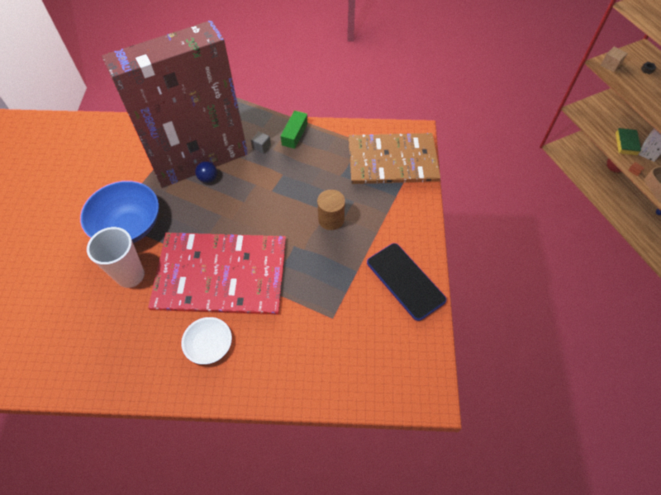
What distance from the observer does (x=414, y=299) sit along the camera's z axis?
0.923 metres

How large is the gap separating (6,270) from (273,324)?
50.6cm

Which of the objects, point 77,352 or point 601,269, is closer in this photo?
point 77,352

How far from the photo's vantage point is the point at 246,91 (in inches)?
97.23

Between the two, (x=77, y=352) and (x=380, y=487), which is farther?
(x=380, y=487)

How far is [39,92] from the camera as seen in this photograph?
6.904 feet

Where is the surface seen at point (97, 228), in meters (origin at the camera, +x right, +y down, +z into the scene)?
(-0.437, -0.035, 0.988)

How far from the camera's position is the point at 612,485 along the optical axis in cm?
158.9

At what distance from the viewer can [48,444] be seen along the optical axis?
1.658 meters

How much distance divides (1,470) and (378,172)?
1493 millimetres

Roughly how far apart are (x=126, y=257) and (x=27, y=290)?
22.9 cm

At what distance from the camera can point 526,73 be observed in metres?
2.525

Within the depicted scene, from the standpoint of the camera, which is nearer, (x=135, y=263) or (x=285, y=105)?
(x=135, y=263)

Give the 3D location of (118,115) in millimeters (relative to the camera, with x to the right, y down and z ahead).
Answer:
(-469, -293, 1168)

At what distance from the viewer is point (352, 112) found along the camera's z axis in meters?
2.397

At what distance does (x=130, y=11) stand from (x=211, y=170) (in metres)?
2.224

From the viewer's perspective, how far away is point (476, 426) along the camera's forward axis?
1.679 m
